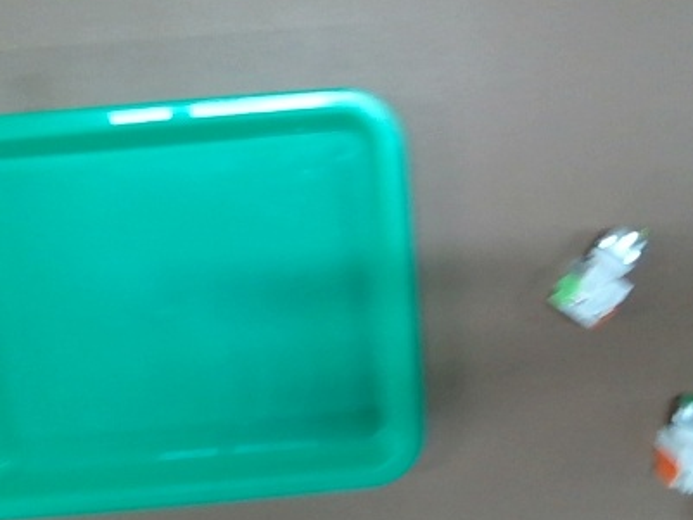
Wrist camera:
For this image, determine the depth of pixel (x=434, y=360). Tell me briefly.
I'd say 468 millimeters.

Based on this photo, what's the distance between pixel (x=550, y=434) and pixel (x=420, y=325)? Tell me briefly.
I'd say 130 millimeters.

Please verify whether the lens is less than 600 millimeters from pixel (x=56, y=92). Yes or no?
Yes

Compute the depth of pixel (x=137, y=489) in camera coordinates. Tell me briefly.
I'd estimate 457 millimeters.

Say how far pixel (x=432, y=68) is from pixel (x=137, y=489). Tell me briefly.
~345 millimeters

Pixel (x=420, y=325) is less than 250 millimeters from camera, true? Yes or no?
No

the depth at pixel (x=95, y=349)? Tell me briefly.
That's 462 millimeters.

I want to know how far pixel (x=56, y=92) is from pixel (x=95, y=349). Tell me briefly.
About 169 millimeters.

